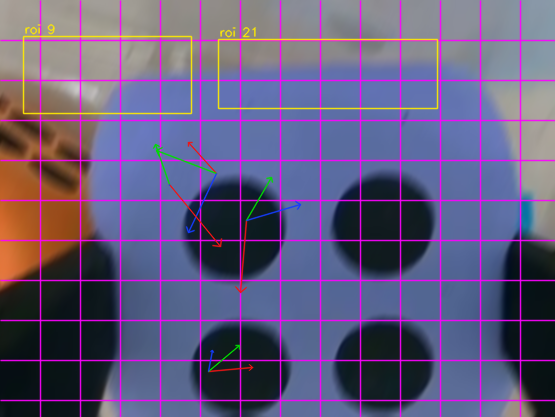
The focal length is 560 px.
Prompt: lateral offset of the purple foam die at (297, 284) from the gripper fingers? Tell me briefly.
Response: 0.002 meters left, roughly.

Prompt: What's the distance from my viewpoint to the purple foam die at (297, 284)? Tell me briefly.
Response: Looks like 0.094 meters.

